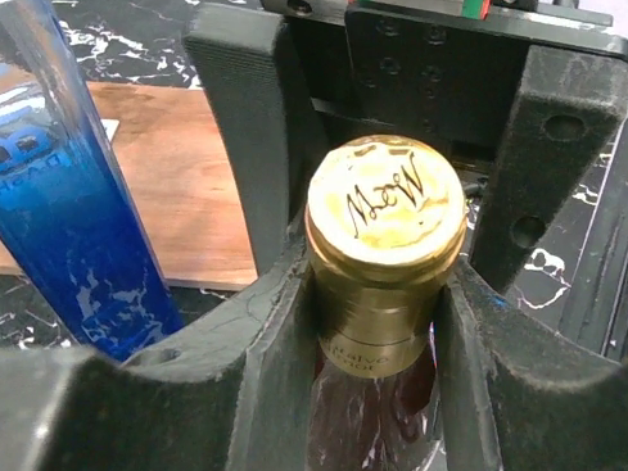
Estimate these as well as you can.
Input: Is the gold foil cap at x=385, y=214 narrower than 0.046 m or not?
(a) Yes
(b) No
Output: a
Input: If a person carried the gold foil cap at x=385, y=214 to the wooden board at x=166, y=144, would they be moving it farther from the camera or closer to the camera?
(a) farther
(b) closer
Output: a
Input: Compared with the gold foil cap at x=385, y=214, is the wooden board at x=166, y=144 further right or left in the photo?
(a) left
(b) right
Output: a
